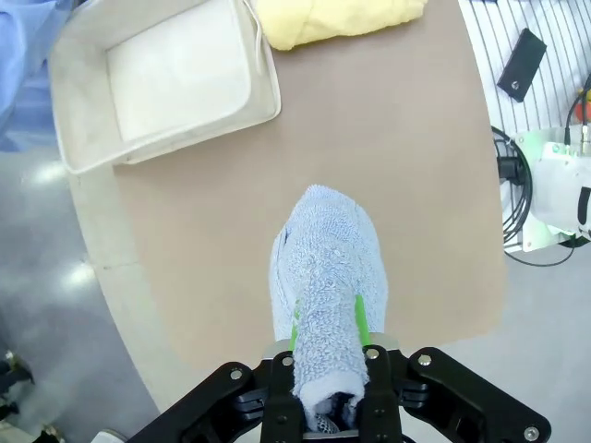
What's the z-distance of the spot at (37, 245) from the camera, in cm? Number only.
170.1

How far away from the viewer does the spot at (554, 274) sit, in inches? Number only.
47.7

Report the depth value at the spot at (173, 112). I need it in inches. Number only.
18.2

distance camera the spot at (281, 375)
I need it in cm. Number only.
9.7

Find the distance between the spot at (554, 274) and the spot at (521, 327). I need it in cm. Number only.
30.4

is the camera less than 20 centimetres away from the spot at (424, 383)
Yes

